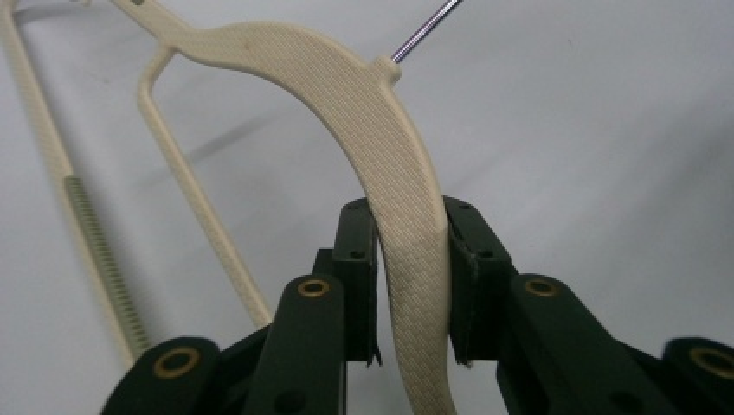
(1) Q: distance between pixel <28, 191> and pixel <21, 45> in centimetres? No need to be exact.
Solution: 10 cm.
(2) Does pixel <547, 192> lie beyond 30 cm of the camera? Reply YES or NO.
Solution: NO.
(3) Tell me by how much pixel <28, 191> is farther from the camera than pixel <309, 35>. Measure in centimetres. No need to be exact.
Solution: 8 cm.
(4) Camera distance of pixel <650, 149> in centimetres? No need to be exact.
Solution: 20 cm.
